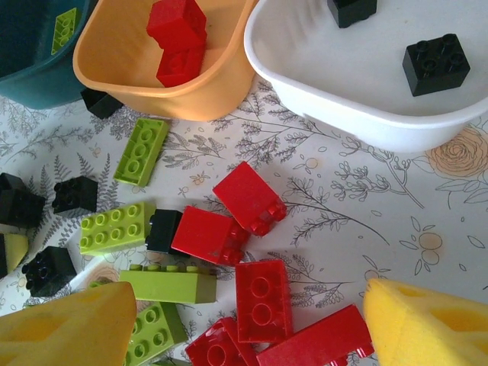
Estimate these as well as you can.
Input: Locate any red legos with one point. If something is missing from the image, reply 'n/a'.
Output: (x=263, y=298)
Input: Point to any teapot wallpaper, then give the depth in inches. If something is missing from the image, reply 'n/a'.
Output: n/a
